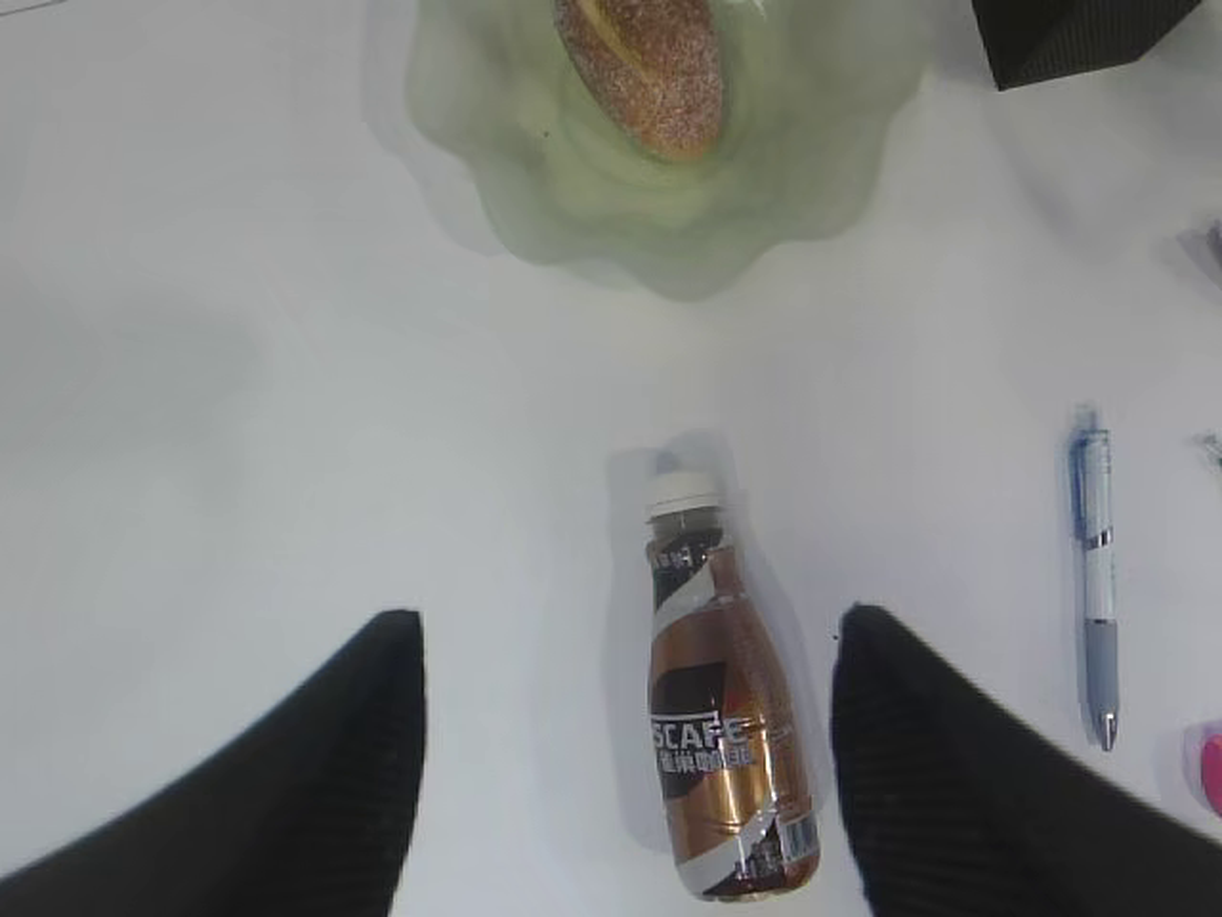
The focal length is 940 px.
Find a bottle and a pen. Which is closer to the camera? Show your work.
Bottle: at (728, 746), depth ≈ 35.7 cm
Pen: at (1093, 449), depth ≈ 42.1 cm
Comparison: 35.7 < 42.1
Closer to the camera: bottle
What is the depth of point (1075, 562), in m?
0.424
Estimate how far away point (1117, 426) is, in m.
0.432
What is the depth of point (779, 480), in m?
0.429
